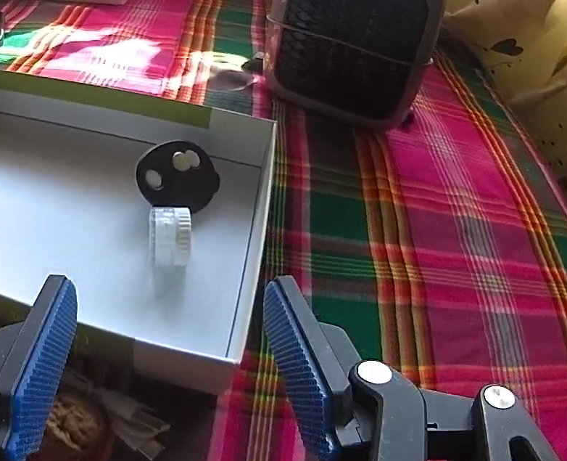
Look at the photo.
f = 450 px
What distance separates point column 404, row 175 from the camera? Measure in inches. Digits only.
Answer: 12.1
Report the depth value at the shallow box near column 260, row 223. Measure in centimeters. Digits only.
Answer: 20.5
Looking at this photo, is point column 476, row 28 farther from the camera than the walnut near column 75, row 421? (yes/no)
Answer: Yes
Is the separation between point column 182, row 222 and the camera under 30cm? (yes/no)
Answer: Yes
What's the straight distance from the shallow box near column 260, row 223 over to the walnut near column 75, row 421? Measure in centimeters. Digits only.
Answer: 11.6
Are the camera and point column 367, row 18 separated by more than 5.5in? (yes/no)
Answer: Yes
